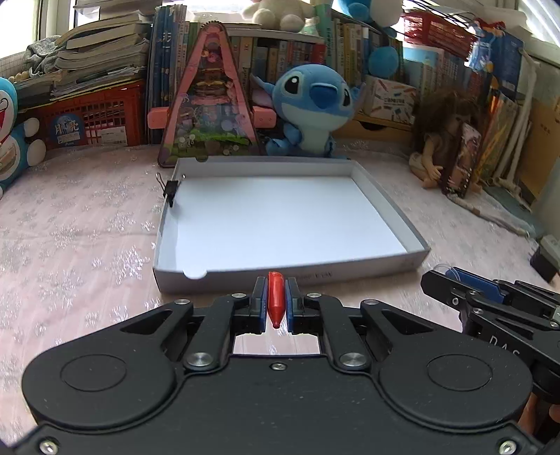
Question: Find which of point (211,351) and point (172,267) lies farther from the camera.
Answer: I think point (172,267).

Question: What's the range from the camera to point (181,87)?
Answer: Its depth is about 13.5 inches.

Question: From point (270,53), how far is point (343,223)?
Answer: 15.3 inches or so.

